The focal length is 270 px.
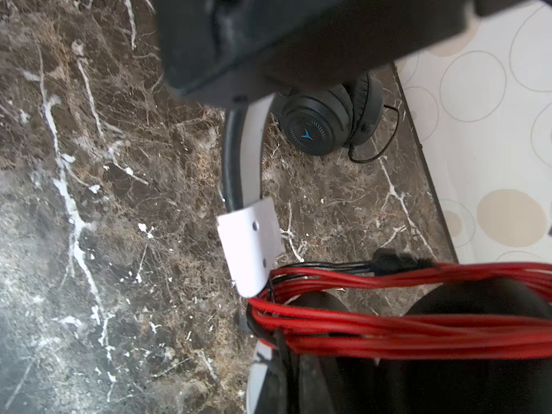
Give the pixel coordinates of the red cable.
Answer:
(432, 324)

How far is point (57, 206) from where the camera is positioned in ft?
1.019

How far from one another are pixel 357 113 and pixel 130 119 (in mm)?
283

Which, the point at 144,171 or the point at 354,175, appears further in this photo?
the point at 354,175

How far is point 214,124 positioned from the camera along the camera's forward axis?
377 mm

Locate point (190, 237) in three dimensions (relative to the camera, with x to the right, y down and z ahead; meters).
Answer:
(-0.108, 0.036, 0.355)

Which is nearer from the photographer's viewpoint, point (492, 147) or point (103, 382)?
point (103, 382)

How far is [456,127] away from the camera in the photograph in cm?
48.3

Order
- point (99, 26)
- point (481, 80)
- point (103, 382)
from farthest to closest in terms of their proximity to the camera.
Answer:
1. point (481, 80)
2. point (99, 26)
3. point (103, 382)

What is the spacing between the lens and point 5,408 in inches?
11.11

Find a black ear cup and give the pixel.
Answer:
(486, 374)

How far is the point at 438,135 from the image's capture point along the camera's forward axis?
1.685 feet

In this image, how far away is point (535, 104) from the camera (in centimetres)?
37.7

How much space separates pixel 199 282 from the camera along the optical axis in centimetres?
35.4

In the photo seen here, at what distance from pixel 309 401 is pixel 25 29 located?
0.430m

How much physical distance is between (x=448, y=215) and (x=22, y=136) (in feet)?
2.224

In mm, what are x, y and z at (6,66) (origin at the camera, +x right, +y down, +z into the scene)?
(-277, -136, 305)

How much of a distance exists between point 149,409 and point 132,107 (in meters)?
0.334

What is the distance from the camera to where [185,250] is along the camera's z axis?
0.352 metres
